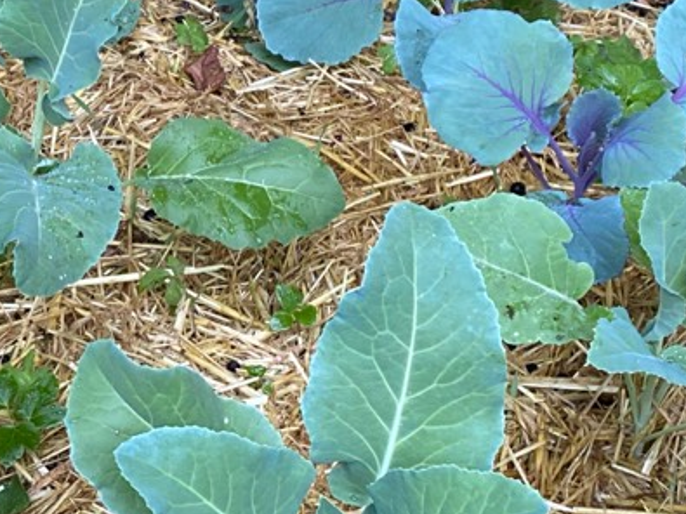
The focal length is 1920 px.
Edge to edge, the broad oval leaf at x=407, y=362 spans 11.4 cm.
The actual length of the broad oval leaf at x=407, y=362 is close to 17.5 cm.
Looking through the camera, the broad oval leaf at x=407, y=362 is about 115.8 cm away.
